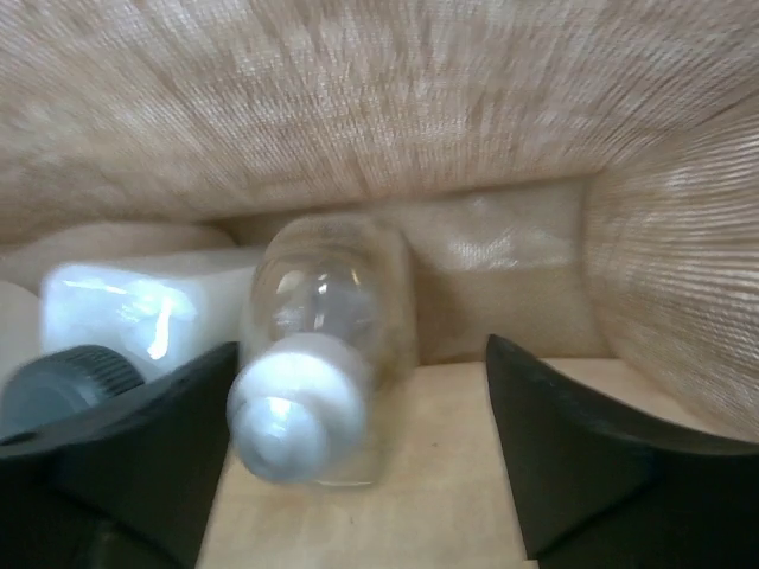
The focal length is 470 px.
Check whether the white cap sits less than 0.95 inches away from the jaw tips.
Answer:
No.
